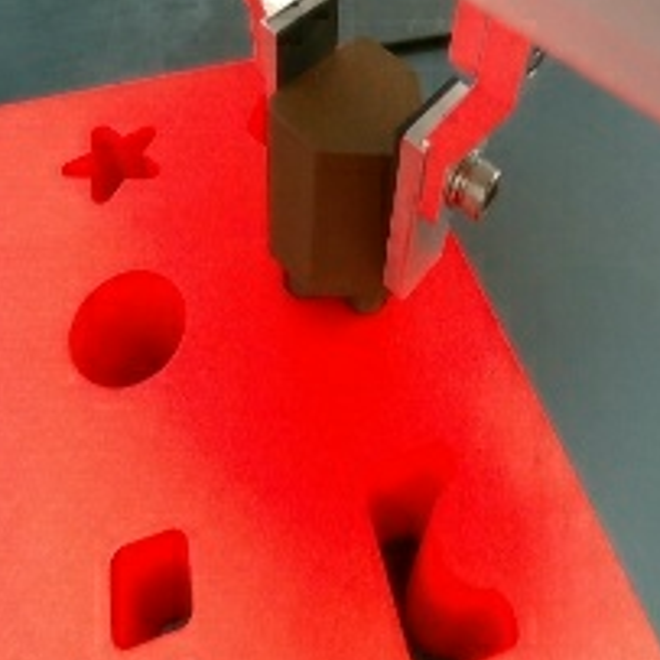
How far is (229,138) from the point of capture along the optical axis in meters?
0.202

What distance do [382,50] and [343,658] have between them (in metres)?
0.118

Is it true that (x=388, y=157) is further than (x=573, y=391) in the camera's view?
No

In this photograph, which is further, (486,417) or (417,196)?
(486,417)

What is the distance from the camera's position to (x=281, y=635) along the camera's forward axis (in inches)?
4.54

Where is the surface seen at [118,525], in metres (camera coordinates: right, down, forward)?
(-0.053, 0.036, 0.126)

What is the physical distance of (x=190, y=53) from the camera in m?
0.302

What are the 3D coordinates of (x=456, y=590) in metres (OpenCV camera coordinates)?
(0.030, 0.047, 0.123)

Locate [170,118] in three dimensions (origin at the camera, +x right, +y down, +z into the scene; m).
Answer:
(-0.066, -0.066, 0.207)

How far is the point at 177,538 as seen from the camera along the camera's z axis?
0.417 ft

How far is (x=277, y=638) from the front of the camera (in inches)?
4.52

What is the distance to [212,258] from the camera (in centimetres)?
17.0

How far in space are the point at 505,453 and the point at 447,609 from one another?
1.35 inches

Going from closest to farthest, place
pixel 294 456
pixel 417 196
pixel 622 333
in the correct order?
pixel 417 196 → pixel 294 456 → pixel 622 333

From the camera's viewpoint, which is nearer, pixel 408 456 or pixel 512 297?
pixel 408 456

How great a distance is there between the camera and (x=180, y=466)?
134mm

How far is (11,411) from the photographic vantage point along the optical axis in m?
0.140

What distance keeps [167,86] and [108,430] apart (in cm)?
12.9

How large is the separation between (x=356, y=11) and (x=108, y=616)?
31.6 cm

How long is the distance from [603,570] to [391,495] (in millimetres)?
53

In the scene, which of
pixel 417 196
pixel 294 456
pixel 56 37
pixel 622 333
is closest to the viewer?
pixel 417 196

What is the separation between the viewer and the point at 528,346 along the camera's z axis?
220 mm

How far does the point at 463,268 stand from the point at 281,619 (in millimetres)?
102
